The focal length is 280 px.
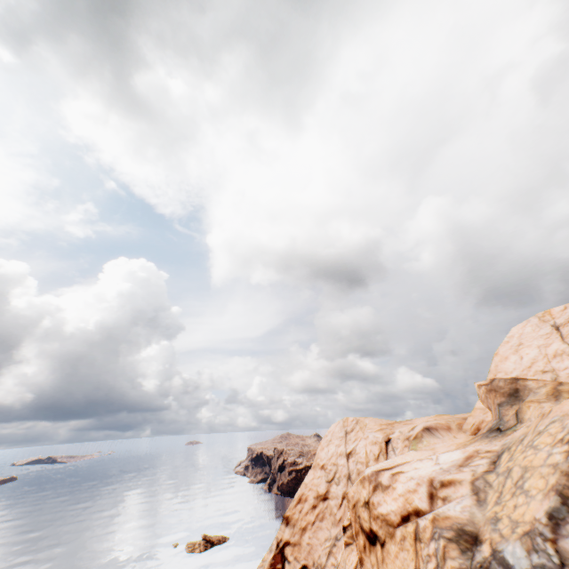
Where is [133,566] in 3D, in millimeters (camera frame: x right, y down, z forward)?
(-32857, 61547, 62031)

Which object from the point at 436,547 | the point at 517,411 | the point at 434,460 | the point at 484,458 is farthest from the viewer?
the point at 517,411

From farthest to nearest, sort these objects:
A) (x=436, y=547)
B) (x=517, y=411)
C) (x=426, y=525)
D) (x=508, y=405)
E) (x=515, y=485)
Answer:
(x=508, y=405)
(x=517, y=411)
(x=426, y=525)
(x=436, y=547)
(x=515, y=485)

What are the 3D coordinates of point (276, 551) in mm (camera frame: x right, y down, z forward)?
(-1358, 48010, 51125)

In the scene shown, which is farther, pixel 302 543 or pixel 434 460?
pixel 302 543

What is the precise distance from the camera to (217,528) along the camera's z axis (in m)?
79.7

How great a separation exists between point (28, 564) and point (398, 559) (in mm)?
94401

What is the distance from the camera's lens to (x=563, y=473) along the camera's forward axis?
11664mm

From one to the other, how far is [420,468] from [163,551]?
80.8 metres

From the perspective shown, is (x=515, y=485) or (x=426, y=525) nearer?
(x=515, y=485)

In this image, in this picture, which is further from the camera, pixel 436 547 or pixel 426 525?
pixel 426 525

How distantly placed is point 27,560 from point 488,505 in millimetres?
104191

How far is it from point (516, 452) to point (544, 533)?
189 inches

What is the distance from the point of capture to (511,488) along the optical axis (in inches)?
535

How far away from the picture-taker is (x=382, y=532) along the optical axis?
18812 millimetres

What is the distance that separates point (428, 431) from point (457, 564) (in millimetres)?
26150

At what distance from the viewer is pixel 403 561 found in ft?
54.4

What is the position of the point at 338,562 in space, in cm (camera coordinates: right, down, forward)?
(574, 2966, 3038)

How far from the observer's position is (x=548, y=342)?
108 ft

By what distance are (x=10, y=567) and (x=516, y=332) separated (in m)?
113

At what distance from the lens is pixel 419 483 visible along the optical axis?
18.2m

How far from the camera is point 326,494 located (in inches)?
2034

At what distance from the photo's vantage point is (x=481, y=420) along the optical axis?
34.2m
